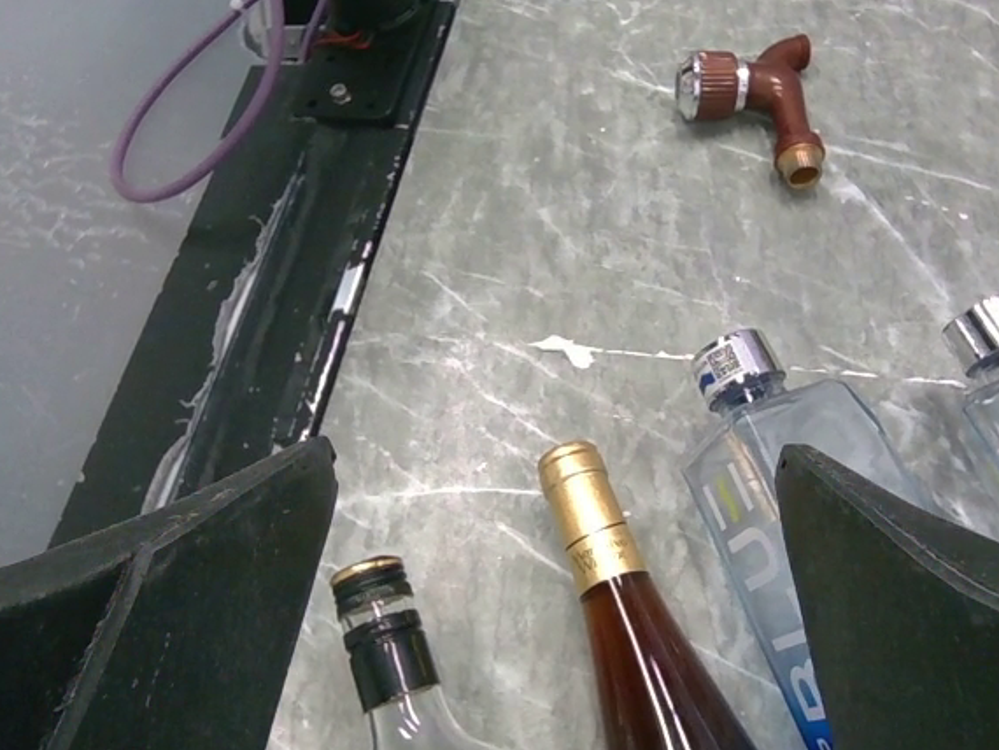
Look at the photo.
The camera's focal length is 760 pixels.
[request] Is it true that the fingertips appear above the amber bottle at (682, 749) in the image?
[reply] yes
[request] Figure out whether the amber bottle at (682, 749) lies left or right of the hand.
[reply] right
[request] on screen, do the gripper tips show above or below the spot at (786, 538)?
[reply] above
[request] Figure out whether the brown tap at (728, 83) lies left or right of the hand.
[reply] right
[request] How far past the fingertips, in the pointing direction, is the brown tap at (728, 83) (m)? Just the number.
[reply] 0.317
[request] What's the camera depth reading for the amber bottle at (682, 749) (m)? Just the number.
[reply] 0.263
